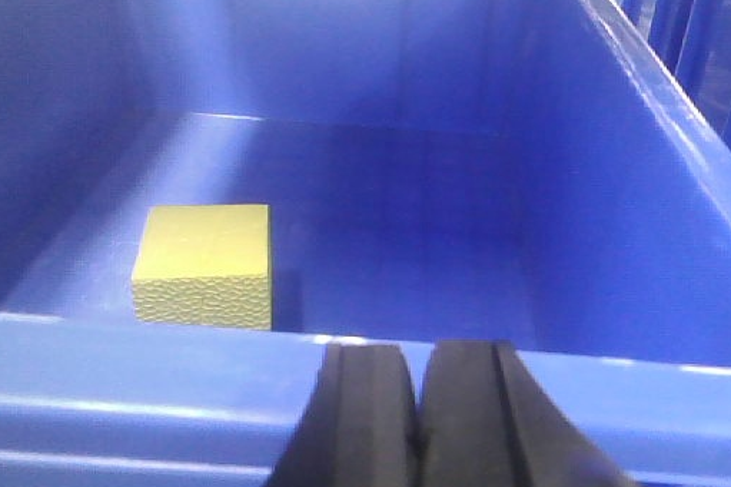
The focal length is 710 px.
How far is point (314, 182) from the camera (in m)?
0.493
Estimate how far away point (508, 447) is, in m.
0.084
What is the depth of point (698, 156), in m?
0.227
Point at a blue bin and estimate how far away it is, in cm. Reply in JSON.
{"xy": [635, 374], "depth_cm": 15.6}
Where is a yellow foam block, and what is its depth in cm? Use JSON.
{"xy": [205, 265], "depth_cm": 31.3}
